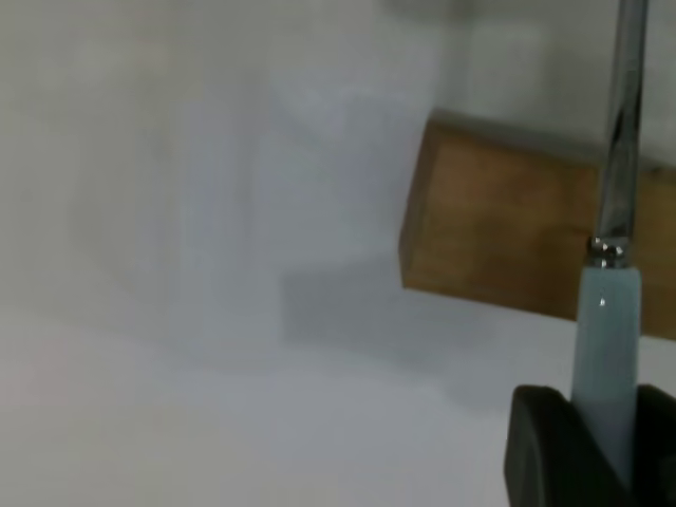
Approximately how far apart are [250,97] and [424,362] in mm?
84

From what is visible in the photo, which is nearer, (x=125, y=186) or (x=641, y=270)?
(x=641, y=270)

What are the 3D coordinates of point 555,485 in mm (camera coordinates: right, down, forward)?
(31, 32, 90)

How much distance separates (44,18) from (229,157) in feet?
0.164

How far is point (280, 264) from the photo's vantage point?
167 mm

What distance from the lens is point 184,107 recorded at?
151 mm

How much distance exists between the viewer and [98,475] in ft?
0.649

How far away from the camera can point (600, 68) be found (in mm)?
143

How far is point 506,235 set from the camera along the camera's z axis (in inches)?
5.41

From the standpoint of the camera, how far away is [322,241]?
0.163 metres

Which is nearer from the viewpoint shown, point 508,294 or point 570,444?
point 570,444

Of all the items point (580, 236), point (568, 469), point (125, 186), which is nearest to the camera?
point (568, 469)

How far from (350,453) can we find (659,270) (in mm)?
99

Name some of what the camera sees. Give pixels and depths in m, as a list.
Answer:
- blue spoon [607, 349]: 0.114 m

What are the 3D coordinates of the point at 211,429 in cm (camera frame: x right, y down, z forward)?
(-3.6, 5.0, 18.9)

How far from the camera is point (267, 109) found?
0.150 m

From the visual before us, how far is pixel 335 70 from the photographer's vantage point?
0.479ft

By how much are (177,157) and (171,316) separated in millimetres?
44
